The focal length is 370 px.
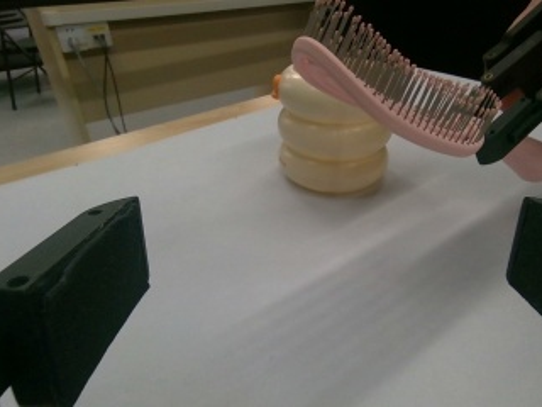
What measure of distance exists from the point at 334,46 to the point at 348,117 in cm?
12.1

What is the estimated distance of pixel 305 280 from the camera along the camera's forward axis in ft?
0.814

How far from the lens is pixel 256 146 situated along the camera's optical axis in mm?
424

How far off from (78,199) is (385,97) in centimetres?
29.2

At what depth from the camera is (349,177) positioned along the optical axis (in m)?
0.316

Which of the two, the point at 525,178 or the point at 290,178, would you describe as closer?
the point at 525,178

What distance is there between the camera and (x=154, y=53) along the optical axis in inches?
59.30

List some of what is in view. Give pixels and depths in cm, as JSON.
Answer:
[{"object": "brush", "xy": [387, 83], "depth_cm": 17.3}, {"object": "cup", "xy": [327, 134], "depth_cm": 29.5}]

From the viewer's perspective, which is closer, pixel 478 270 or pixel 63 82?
pixel 478 270

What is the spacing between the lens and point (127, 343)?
21.4 cm

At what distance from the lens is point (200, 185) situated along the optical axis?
0.356 m

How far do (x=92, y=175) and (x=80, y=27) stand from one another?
123.2cm

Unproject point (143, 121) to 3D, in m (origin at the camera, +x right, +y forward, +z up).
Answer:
(-0.574, 1.681, 0.371)

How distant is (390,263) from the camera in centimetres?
25.7

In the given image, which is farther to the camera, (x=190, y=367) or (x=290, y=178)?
(x=290, y=178)

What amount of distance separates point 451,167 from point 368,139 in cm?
12.4

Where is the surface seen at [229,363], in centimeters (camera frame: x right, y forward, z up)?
(-2.2, 20.0, -8.7)

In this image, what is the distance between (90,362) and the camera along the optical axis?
0.070m
